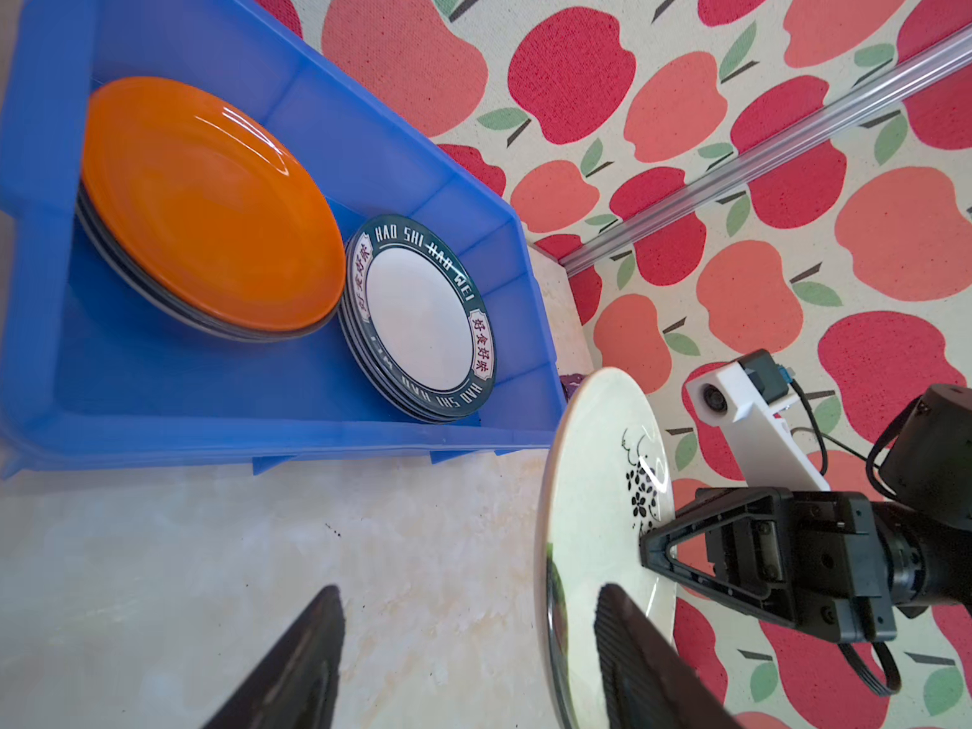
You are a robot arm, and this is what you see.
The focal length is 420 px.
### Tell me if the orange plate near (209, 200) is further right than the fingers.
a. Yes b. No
b

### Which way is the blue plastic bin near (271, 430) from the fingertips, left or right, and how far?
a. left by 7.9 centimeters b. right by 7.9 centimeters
a

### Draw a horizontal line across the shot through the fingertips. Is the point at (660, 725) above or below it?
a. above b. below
b

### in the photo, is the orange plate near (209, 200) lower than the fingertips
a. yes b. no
b

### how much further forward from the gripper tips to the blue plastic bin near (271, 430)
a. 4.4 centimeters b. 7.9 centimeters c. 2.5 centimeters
b

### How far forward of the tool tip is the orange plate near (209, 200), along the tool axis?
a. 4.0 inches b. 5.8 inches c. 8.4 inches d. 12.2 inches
c

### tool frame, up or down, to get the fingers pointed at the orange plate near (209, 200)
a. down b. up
b

